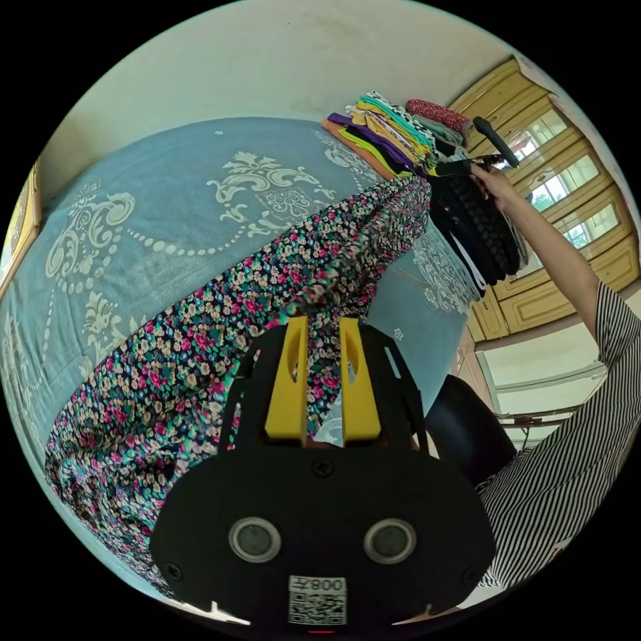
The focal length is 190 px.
- distance from the floral pants near [200, 374] to the point at [175, 233]? Reply in plain English.
- As the crow flies, the floral pants near [200, 374] to the point at [175, 233] is 23.1 cm.
- What is the distance between the camera and the floral pants near [200, 374]? Reply in plain English.
- The floral pants near [200, 374] appears at a camera distance of 20.1 cm.
- Find the real distance, not the image one, between the point at [467, 296] and the point at [177, 447]. Reply in plain English.
- A straight line from the point at [467, 296] to the point at [177, 447] would be 82.3 cm long.
- If you stretched a string from the point at [226, 264] straight to the point at [318, 234], how long would it be? Reply in plain English.
- The 3D distance between the point at [226, 264] and the point at [318, 234] comes to 17.3 cm.
- Give the depth of the point at [467, 296] relative to the camera. Reply in plain English.
- From the lens, the point at [467, 296] is about 54.8 cm away.
- In this image, is the point at [362, 305] over 60 cm away from the camera?
- Nope.
